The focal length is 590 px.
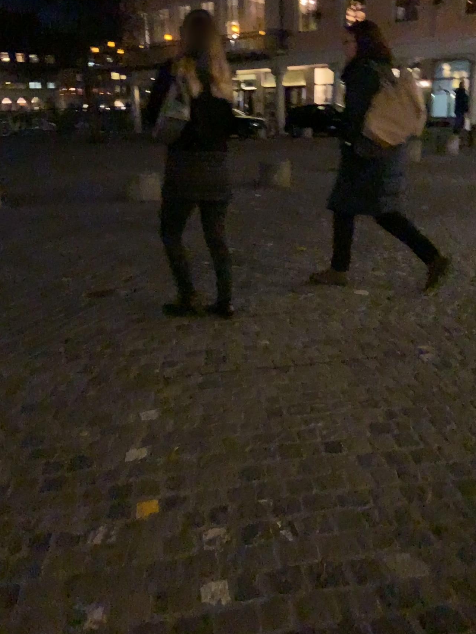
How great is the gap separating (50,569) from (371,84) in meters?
3.05

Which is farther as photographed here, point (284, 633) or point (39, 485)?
point (39, 485)

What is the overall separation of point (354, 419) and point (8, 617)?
1.41m

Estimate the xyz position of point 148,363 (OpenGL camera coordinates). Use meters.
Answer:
(-0.46, -0.24, -3.03)

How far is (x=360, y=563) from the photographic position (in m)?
1.65

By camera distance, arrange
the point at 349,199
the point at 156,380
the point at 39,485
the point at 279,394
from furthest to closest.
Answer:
the point at 349,199 → the point at 156,380 → the point at 279,394 → the point at 39,485

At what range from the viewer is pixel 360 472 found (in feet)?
6.71

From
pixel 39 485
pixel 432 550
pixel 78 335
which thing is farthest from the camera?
pixel 78 335

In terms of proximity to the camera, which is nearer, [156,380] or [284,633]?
[284,633]

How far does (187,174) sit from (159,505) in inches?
75.9

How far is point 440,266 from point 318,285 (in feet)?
3.49

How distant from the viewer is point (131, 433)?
94.2 inches

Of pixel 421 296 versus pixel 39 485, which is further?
pixel 421 296

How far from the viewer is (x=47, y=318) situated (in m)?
3.83

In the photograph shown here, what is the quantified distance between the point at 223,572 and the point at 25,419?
4.28 feet

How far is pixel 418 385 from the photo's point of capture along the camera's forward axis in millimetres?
2641

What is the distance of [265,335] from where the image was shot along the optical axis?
3.30 metres

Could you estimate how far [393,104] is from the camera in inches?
134

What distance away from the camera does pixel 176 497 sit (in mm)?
1983

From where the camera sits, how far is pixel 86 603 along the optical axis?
62.2 inches

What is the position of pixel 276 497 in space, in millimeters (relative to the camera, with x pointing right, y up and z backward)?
(126, -592, -1947)

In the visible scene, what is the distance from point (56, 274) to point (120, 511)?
3349 mm

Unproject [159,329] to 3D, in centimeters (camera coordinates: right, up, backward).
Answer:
(-46, -8, -348)
